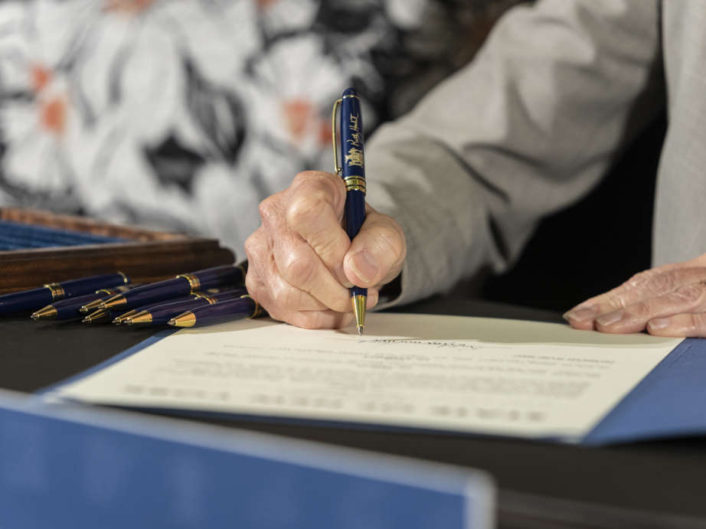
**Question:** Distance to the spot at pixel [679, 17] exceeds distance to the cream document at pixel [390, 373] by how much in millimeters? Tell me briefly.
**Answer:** It's 390mm deeper.

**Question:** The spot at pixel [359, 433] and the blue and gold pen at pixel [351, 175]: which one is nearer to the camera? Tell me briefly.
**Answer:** It's the spot at pixel [359, 433].

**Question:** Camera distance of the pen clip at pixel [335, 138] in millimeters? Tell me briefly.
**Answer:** Maybe 820mm.

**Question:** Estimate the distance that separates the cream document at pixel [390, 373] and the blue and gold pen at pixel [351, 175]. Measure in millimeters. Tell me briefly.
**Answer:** Around 172mm.

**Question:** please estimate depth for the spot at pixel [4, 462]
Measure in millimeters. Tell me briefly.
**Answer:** 588mm, roughly.

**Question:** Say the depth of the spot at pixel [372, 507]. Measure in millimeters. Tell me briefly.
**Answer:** That's 530mm.

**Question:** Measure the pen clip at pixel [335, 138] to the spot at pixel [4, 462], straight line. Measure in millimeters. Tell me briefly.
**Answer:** Roughly 318mm in a straight line.

